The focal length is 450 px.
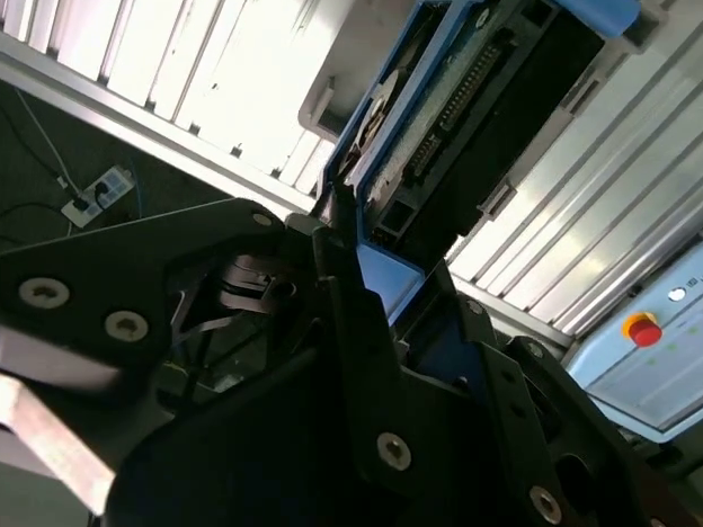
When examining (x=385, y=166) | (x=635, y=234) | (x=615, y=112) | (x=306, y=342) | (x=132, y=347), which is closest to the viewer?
(x=132, y=347)

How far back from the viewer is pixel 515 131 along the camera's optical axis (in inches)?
4.15

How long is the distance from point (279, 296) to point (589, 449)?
0.08m

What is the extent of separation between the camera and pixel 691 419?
57.5 cm

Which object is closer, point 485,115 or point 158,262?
point 158,262

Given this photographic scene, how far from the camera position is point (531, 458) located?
74mm

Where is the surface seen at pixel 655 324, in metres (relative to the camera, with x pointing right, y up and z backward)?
(0.318, -0.064, -0.464)

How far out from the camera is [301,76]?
0.37 metres

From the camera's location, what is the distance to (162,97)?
37.2 cm

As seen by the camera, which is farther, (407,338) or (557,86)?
(407,338)

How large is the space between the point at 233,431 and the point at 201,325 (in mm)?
44

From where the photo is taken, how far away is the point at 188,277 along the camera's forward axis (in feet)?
0.29

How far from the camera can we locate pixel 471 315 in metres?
0.12

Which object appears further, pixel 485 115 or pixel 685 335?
pixel 685 335

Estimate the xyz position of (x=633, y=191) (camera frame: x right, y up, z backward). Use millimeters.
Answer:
(277, 70, -435)

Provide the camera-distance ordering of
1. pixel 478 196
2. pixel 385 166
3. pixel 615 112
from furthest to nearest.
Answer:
pixel 615 112
pixel 385 166
pixel 478 196

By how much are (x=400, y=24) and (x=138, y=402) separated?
356 millimetres

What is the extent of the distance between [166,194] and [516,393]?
1.33 meters

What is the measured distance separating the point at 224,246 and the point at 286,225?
0.076 ft

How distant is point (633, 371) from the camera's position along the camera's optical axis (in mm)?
524

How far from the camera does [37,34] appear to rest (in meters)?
0.34

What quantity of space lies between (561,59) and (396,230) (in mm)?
55

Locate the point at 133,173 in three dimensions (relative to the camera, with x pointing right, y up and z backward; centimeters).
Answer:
(-60.5, 24.9, -123.2)
